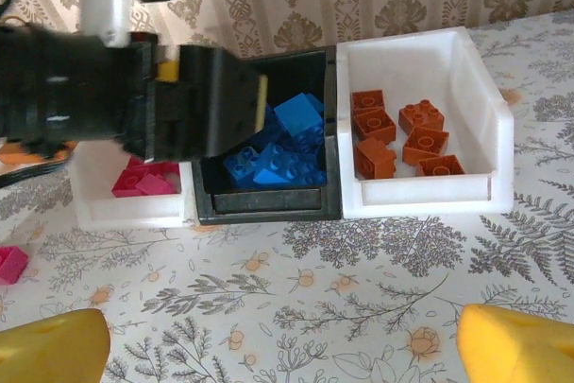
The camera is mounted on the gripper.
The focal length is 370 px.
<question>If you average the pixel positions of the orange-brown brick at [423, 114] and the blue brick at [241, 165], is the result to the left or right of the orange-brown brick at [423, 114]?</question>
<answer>left</answer>
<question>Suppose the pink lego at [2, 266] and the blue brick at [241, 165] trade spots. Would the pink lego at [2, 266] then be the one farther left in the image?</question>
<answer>no</answer>
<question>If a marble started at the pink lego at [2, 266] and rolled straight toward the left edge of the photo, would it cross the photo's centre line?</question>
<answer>no</answer>
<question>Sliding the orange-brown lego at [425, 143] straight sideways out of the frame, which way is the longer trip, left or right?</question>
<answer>left</answer>
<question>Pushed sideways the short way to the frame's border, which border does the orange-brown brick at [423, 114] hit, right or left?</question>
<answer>right</answer>
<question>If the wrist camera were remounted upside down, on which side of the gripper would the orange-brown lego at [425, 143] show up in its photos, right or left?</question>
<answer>left</answer>
